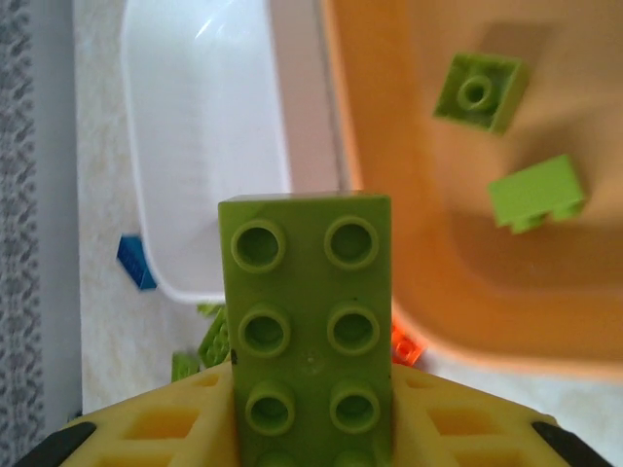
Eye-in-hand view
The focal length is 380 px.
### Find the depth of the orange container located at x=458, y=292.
about 197 mm

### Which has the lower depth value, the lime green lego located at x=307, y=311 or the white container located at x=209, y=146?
the lime green lego

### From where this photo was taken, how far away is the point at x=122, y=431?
about 62 mm

